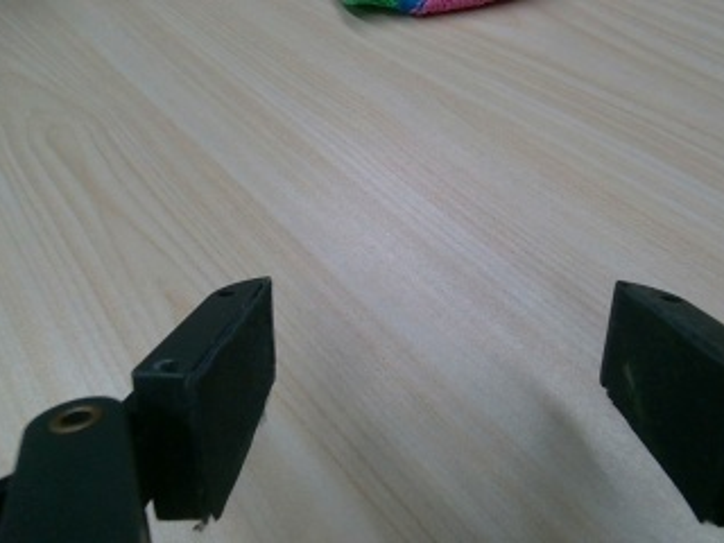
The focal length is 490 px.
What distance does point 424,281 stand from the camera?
0.464ft

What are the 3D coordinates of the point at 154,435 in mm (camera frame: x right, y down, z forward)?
(-27, 22, 66)

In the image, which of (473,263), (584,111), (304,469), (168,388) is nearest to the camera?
(168,388)

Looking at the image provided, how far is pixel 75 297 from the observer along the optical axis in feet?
0.52

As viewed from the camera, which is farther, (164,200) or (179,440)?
(164,200)

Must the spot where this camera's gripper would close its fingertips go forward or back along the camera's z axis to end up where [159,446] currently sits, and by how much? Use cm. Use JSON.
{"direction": "back", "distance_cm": 4.6}

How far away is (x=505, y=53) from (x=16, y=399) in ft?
0.66

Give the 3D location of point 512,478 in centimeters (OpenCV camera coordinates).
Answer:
(3.5, 4.8, 11.1)

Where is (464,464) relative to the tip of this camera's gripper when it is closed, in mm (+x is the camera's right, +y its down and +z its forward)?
(9, 37, 3)

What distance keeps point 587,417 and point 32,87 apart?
0.25 meters

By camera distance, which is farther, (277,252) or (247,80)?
(247,80)

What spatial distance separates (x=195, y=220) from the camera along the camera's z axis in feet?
0.55

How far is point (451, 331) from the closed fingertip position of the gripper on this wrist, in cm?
2.4

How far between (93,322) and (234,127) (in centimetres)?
8.5

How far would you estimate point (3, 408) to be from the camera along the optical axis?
0.462 feet

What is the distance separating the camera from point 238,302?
0.283ft

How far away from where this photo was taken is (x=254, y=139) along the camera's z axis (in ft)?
0.60

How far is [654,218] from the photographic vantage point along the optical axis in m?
0.14

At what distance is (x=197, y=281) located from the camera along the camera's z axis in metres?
0.15

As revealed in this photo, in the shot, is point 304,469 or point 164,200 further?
point 164,200

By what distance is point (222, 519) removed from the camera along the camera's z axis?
117 millimetres

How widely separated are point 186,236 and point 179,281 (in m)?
0.02

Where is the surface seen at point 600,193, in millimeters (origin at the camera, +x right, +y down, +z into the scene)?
(75, -24, 149)

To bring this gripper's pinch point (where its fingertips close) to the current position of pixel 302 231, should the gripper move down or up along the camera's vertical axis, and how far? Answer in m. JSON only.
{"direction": "up", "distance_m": 0.021}

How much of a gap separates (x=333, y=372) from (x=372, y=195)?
0.06m

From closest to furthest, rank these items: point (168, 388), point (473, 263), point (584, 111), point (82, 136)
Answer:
point (168, 388) < point (473, 263) < point (584, 111) < point (82, 136)

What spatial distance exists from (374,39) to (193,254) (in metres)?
0.12
